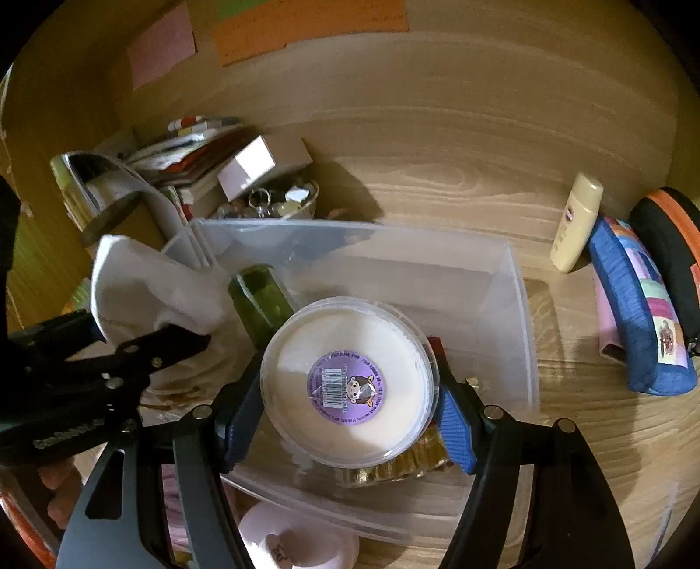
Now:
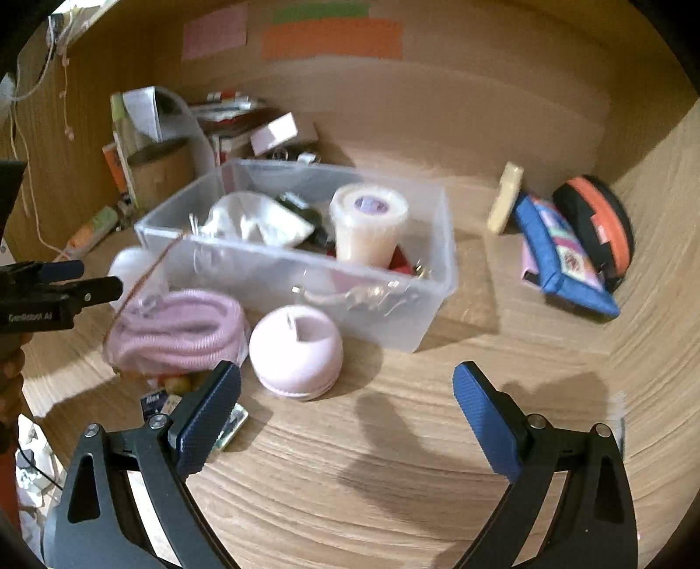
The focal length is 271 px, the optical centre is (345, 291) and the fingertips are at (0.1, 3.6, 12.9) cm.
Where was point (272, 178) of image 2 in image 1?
[253, 234]
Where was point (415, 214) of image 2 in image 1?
[465, 276]
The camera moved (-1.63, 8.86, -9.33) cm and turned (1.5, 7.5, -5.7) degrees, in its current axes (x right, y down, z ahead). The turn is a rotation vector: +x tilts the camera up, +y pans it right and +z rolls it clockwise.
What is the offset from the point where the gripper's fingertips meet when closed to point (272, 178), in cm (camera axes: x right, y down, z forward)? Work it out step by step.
Match in image 1: (253, 234)
Lens distortion: small
Without the rotation = (253, 234) rotated by (-1.5, -7.5, 5.7) degrees = (218, 227)
Disparity in x = 218 − 272 = -54 px
Pixels from centre = 218 − 345 = -127 px
Depth = (focal length × move right − pixels from centre × move ahead) ÷ disparity = (271 × (-1.63) − (-127) × (-9.33)) ÷ (-54) = (-441.73 − 1184.91) ÷ (-54) = -1626.64 ÷ (-54) = 30.1 cm
Right of the camera ≈ -8.9 cm
Down from the camera ≈ -13.6 cm
Offset = (right, down, depth) − fingertips = (-8.9, -13.6, 30.1) − (0.1, 3.6, 12.9) = (-9.0, -17.2, 17.2) cm
If I closed now, would that point be between the fingertips? no
